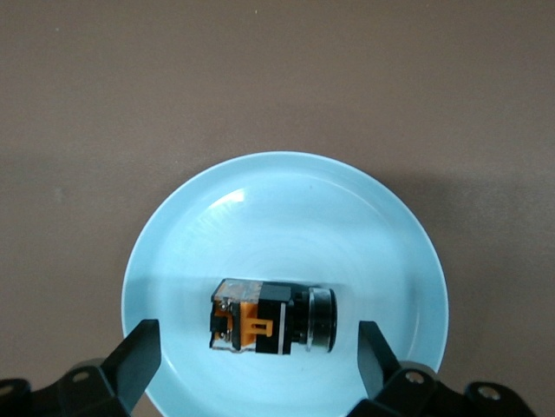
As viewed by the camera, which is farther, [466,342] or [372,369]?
[466,342]

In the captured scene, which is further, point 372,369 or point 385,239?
point 385,239

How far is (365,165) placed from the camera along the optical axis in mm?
200

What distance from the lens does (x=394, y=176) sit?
20.0 cm

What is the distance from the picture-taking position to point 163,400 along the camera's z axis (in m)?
0.200

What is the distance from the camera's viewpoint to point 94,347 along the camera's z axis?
216 millimetres

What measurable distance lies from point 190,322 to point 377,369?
0.124m

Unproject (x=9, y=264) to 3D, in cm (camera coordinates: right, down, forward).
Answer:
(-17.5, 3.4, 21.5)

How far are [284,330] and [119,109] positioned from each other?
164mm

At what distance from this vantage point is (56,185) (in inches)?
8.29

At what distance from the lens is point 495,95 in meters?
0.193

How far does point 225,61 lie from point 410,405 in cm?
19.3

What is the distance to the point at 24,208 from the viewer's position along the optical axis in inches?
8.37

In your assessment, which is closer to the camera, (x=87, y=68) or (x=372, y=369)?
(x=372, y=369)

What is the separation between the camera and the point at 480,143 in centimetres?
19.5

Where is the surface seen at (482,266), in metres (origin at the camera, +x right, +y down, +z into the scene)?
(0.121, 0.032, 0.200)

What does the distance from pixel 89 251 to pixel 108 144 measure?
69mm

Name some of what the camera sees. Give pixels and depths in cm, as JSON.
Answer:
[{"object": "switch", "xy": [270, 318], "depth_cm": 17.5}]
